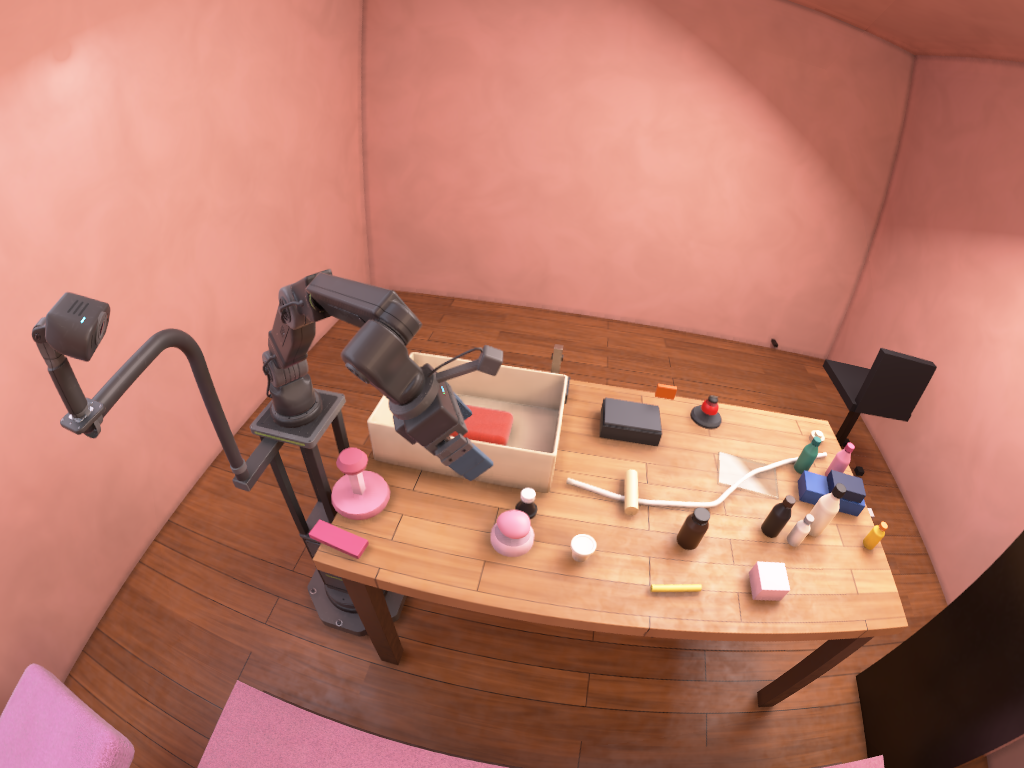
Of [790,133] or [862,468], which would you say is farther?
[790,133]

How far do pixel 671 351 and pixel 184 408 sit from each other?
3.025m

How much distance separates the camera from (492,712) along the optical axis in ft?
4.166

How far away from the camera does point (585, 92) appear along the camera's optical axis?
257.2 cm

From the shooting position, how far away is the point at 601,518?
1.104 m

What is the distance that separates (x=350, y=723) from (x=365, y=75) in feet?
12.032

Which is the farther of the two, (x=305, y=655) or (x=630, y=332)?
(x=630, y=332)

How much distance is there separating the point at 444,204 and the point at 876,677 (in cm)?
371.4

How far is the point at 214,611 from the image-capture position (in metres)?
1.413

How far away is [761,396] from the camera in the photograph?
2.808m

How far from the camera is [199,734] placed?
1009 millimetres

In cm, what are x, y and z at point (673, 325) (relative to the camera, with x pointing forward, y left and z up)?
(343.2, -125.0, 45.3)

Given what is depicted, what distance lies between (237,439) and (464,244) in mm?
2104

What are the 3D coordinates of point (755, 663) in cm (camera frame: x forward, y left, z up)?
(139.0, -93.5, -107.3)

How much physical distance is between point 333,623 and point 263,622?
30.2cm

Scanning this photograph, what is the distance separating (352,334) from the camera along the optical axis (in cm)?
309.9

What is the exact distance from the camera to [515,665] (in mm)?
1418

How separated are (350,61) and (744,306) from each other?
336.4cm

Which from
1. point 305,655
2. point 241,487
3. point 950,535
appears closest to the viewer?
point 241,487

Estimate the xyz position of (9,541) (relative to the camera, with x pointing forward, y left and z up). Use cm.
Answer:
(83.4, 169.9, -53.2)

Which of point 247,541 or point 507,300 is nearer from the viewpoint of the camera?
point 247,541

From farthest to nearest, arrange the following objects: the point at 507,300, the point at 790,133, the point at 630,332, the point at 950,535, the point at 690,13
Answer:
the point at 507,300 → the point at 630,332 → the point at 790,133 → the point at 690,13 → the point at 950,535

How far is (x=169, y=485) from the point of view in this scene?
5.644ft
